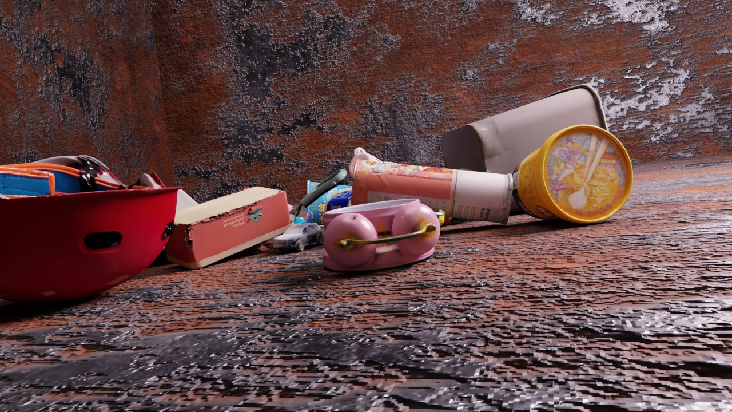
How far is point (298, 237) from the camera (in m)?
0.720
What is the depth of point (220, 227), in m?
0.686
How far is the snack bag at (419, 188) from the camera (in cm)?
94.0
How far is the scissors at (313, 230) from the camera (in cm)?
85.0
